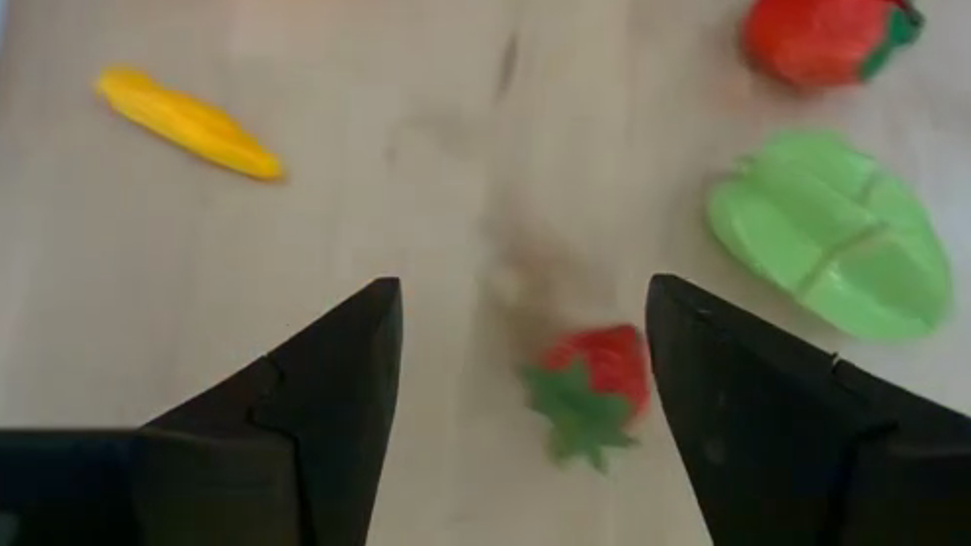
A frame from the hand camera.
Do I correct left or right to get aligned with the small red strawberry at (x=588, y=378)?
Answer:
Right for the small red strawberry at (x=588, y=378).
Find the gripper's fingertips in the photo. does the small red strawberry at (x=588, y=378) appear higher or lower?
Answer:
In the photo, the small red strawberry at (x=588, y=378) appears lower than the gripper's fingertips.
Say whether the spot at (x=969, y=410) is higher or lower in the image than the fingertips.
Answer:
The spot at (x=969, y=410) is lower in the image.
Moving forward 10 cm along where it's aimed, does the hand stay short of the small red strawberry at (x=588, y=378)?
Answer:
no
